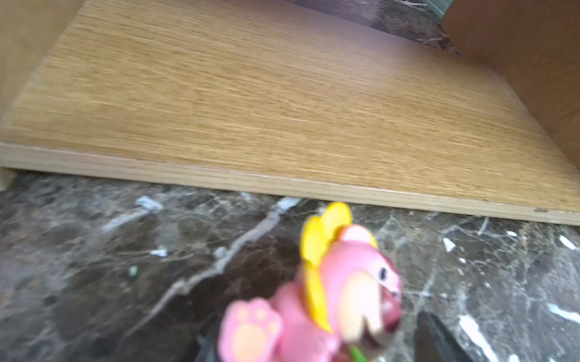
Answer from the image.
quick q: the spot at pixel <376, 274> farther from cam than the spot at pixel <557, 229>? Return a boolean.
false
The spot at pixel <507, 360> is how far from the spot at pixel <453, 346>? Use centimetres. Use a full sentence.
The real-world distance between the spot at pixel <453, 346> and the spot at pixel <507, 360> is approximately 8.4 cm.
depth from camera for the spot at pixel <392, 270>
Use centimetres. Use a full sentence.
The spot at pixel <392, 270> is at a depth of 9.5 cm.
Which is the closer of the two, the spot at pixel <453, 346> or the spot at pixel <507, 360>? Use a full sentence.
Of the spot at pixel <453, 346> and the spot at pixel <507, 360>, nearest the camera position is the spot at pixel <453, 346>.
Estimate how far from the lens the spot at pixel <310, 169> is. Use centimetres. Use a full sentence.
The camera sees the spot at pixel <310, 169> at a depth of 13.6 cm.
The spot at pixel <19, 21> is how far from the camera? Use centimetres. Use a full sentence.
Measured from the camera, the spot at pixel <19, 21> is 10.9 cm away.
